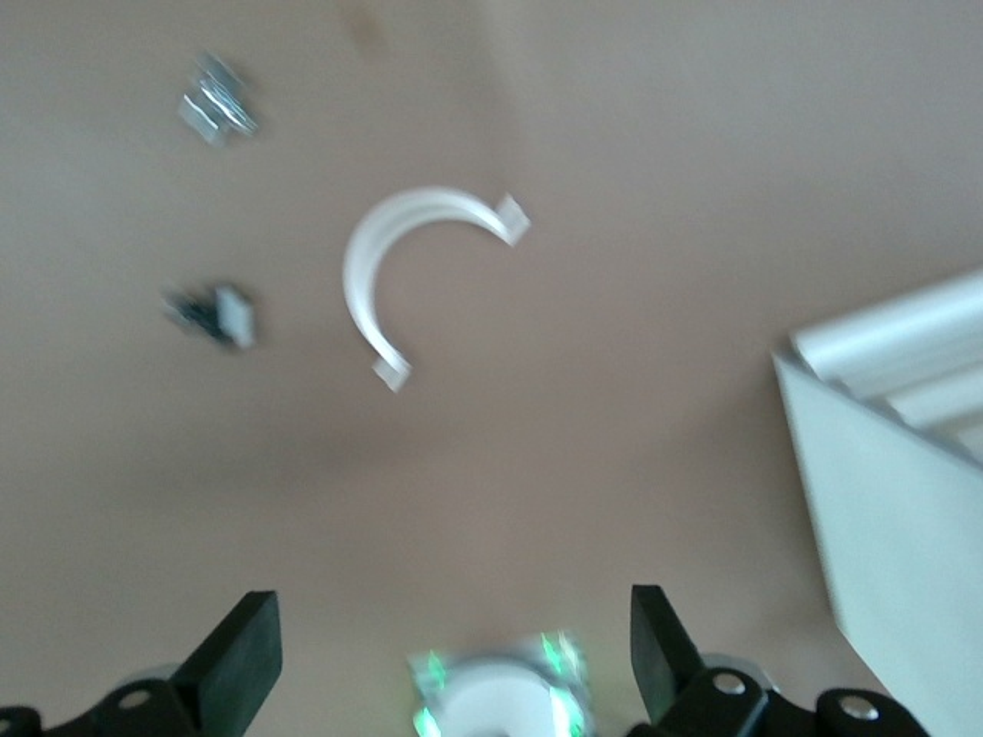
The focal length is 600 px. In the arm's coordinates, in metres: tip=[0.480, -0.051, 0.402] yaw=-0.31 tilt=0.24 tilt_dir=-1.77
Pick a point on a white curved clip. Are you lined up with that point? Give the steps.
White curved clip: pixel (424, 206)
Going straight down, the gripper lands at: (472, 303)
Gap right in the image: about -0.039 m
Gap up in the image: about 0.087 m
Image right, in the arm's axes = (cos(yaw), sin(yaw)) = (cos(-0.31), sin(-0.31)) = (0.952, -0.305)
Image up, in the arm's axes = (-sin(yaw), cos(yaw)) = (0.305, 0.952)
Move = gap right * image right + gap up * image up = -0.039 * (0.952, -0.305) + 0.087 * (0.305, 0.952) = (-0.011, 0.095) m
Target = tip + move = (0.480, -0.051) + (-0.011, 0.095) = (0.469, 0.044) m
Length of the move = sqrt((-0.011)^2 + 0.095^2) = 0.096 m
Lined up (within 0.02 m)? 0.096 >= 0.02, so no
